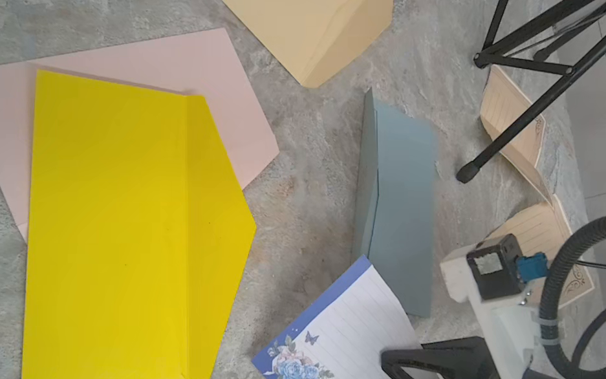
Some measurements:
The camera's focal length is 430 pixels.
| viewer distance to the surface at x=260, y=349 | 36.3 cm. |
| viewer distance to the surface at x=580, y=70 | 44.9 cm. |
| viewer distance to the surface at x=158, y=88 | 37.2 cm. |
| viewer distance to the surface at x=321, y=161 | 44.0 cm. |
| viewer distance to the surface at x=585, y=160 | 75.9 cm. |
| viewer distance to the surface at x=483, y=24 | 64.7 cm. |
